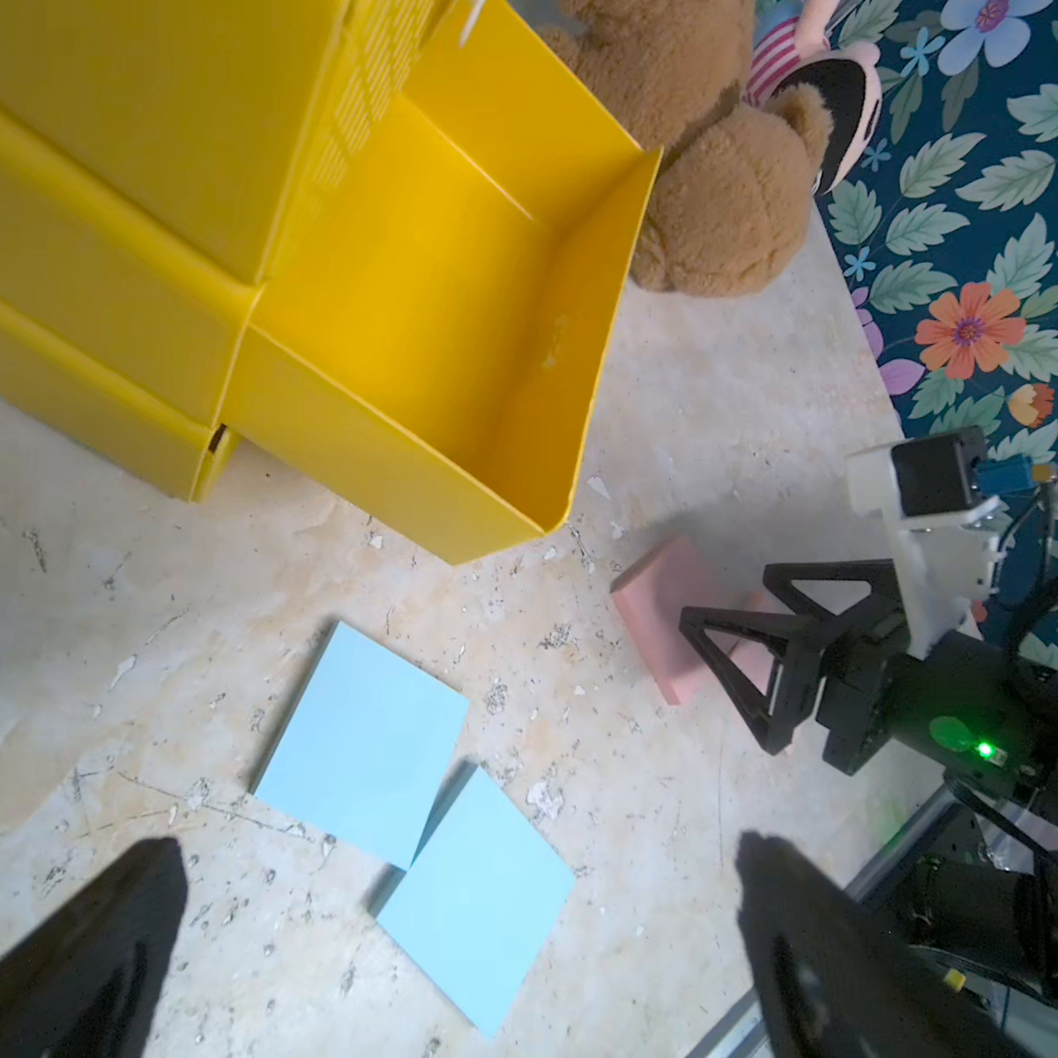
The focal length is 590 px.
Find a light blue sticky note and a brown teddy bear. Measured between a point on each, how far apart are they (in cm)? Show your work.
Light blue sticky note: at (366, 747), depth ≈ 26.3 cm
Brown teddy bear: at (659, 56), depth ≈ 37.3 cm
Difference across the image ≈ 40.8 cm
Depth difference = 37.3 - 26.3 = 11.0 cm
Total distance = √(difference across the image² + depth difference²) = √(40.8² + 11.0²) = 42.3 cm
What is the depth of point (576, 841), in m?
0.315
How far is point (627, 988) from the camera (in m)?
0.307
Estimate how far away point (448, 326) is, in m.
0.250
